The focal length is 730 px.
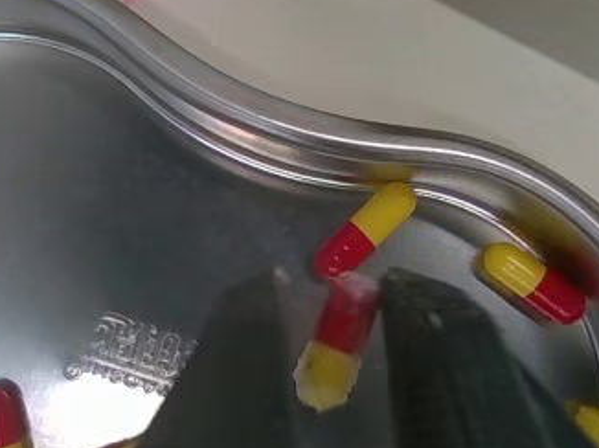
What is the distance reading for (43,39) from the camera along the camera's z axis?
0.137m

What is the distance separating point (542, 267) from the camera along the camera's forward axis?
0.431ft

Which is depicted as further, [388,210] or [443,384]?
[388,210]

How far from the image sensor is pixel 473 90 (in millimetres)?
141

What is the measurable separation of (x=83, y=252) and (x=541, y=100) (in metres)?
0.092

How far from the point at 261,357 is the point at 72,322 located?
0.075m

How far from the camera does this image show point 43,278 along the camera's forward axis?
0.138m

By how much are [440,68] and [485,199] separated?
0.029m

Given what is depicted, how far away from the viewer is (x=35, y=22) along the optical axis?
0.438ft

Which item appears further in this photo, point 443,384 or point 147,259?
point 147,259

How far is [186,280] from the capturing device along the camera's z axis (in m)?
0.138

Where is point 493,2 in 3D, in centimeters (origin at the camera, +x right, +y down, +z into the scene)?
(3.7, -4.1, 13.7)

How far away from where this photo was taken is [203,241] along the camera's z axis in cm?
13.7

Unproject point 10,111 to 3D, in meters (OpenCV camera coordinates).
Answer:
(-0.056, -0.022, 0.139)

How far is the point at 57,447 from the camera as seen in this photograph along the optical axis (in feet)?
0.452

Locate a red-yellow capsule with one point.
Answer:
[339,333]

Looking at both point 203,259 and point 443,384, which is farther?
point 203,259
